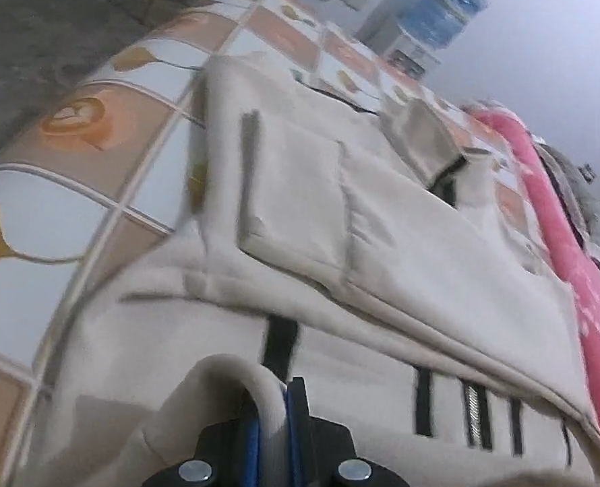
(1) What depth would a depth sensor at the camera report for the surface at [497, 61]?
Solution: approximately 185.9 cm
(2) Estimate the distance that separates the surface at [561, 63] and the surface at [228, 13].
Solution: approximately 220.9 cm
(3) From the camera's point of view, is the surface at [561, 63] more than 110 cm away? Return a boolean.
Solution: true
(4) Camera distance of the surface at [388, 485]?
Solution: approximately 6.9 cm
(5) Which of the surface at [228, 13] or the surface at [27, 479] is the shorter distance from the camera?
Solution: the surface at [27, 479]
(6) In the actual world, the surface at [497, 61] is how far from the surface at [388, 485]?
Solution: approximately 230.1 cm
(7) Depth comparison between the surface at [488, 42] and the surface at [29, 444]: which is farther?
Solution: the surface at [488, 42]
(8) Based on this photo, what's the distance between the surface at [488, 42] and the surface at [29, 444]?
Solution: approximately 228.0 cm
